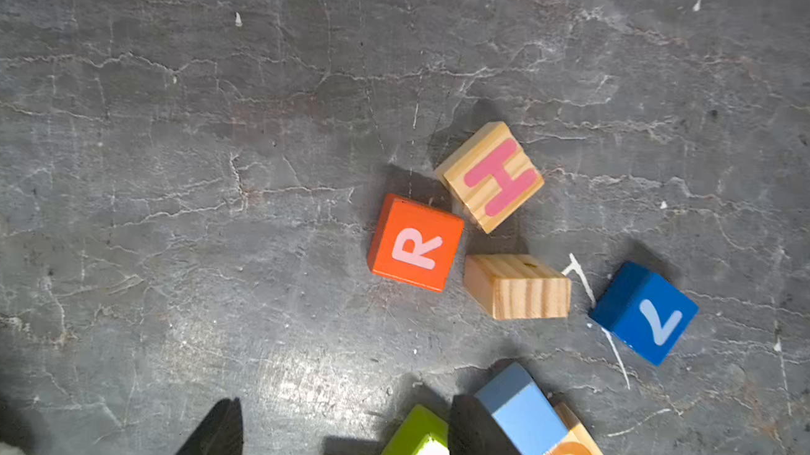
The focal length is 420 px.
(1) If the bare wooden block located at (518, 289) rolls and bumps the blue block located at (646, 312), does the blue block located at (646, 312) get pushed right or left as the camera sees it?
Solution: right
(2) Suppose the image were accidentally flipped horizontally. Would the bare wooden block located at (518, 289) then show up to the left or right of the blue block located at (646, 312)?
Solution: right
